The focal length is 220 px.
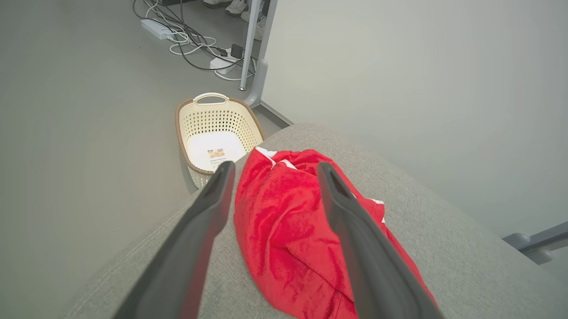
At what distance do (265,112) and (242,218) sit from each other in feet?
2.514

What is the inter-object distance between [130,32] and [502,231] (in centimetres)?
185.1

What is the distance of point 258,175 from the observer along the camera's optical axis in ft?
0.907

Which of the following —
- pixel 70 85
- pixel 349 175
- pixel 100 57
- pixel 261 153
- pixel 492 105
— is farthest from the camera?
pixel 100 57

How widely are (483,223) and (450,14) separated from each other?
57.1 cm

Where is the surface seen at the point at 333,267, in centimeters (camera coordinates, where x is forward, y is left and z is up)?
(21.5, -5.0, -11.3)

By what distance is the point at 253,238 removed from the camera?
22.7 centimetres

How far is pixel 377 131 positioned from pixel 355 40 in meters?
0.271

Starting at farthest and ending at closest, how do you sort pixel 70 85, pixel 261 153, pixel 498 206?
1. pixel 70 85
2. pixel 498 206
3. pixel 261 153

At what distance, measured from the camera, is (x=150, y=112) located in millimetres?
864

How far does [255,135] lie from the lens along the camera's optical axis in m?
0.738

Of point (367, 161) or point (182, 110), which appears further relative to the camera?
point (182, 110)

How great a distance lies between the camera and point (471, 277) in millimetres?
277

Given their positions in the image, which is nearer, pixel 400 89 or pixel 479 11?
pixel 479 11

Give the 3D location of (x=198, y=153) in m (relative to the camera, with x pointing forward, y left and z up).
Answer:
(0.712, 0.276, 0.004)

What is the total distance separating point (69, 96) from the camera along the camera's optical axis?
82.6cm

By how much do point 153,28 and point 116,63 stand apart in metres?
0.354

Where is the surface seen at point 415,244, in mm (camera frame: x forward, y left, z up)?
(289, -178, -122)

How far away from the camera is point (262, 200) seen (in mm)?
248

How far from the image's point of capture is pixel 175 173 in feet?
2.373

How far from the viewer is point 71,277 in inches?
19.31

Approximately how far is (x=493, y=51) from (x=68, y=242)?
1.086 meters

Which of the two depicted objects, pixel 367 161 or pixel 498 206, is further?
pixel 498 206
